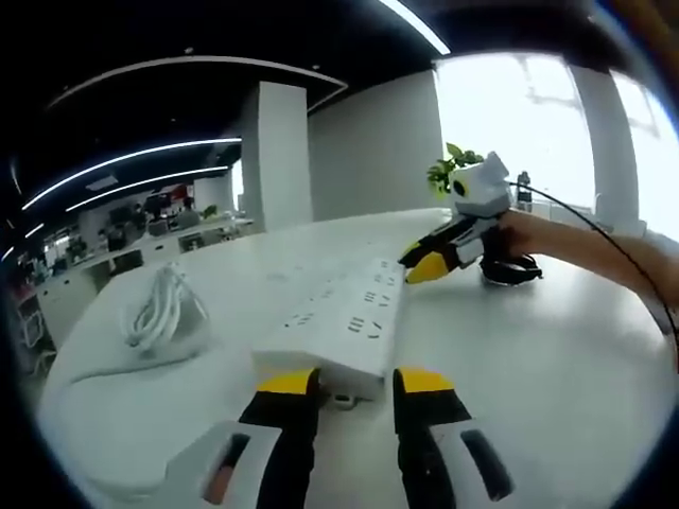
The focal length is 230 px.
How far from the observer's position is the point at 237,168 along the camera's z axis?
4.348 metres

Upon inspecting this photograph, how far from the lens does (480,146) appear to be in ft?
5.735

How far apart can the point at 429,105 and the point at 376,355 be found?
2751 millimetres

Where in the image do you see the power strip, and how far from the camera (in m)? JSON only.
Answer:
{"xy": [340, 323], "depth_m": 0.143}

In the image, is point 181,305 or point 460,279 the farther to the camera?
point 460,279

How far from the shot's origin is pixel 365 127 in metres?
2.551

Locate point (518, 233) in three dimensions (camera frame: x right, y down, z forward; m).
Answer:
(0.220, -0.044, 0.230)

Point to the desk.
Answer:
(552,349)

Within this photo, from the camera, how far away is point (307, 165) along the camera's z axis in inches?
101.10

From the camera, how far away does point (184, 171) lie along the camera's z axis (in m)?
3.879

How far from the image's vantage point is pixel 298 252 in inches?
19.16

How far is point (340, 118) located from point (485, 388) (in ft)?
11.379

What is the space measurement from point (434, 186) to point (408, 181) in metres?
1.604

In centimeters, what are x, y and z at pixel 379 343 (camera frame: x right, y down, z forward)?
(1.8, 4.7, 13.4)

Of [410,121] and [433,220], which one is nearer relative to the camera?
[433,220]

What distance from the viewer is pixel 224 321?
21.2 centimetres

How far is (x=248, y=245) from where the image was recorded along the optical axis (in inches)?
24.88

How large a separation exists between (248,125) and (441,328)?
297.9 cm

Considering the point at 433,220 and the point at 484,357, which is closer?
the point at 484,357
